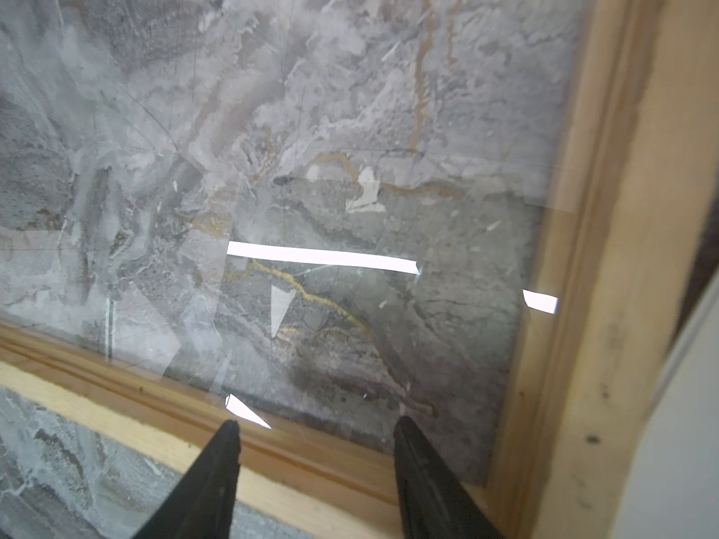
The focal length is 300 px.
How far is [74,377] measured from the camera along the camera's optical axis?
0.397ft

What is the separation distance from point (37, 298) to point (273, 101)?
0.544 feet

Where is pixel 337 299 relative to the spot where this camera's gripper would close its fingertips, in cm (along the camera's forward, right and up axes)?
(0.9, 0.7, 3.9)

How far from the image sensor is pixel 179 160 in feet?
0.352

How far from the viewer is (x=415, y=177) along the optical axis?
92 millimetres

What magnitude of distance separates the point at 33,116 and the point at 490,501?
236 millimetres

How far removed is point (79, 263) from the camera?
0.128 m

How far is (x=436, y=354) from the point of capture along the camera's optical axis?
0.324ft

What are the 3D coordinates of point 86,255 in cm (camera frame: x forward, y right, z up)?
(12.6, -13.0, 0.6)

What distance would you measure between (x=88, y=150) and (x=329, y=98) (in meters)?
0.112

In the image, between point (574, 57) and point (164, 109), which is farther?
point (164, 109)

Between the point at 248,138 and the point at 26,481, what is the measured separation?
25.9cm

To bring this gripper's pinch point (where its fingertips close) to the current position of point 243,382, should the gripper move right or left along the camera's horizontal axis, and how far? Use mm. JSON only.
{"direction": "left", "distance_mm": 32}

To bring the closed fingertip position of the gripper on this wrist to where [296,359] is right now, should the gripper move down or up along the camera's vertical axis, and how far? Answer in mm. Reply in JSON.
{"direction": "up", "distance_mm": 18}

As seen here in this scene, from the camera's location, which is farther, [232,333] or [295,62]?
[232,333]

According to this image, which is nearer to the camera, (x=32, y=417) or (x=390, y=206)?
(x=390, y=206)

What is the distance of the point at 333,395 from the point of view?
109 mm

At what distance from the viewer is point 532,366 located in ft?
0.297

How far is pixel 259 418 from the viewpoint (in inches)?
4.60

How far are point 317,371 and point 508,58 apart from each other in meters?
0.104

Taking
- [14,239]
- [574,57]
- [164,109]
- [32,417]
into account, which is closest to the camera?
[574,57]

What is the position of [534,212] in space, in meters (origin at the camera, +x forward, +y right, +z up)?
(0.087, 0.045, 0.014)

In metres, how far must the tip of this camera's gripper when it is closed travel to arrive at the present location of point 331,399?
0.017

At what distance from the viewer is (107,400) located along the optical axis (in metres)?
0.113

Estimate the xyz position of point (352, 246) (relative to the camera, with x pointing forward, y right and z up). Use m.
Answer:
(0.099, -0.003, 0.007)

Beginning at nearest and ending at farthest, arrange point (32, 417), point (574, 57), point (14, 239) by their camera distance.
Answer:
point (574, 57)
point (14, 239)
point (32, 417)

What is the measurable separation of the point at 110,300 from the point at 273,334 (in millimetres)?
87
